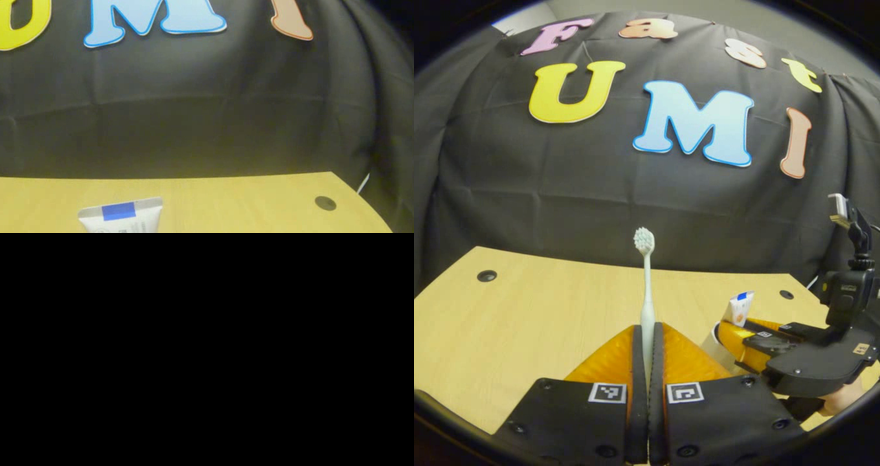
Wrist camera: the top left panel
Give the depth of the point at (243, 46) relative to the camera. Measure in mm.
514 millimetres.

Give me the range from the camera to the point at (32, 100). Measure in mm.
456 millimetres.

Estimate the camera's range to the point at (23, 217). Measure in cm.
21.4 centimetres.

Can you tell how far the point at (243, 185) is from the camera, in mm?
410 millimetres.

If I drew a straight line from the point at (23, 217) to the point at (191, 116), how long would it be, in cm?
43.6 centimetres.

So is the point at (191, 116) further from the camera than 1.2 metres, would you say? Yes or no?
No.

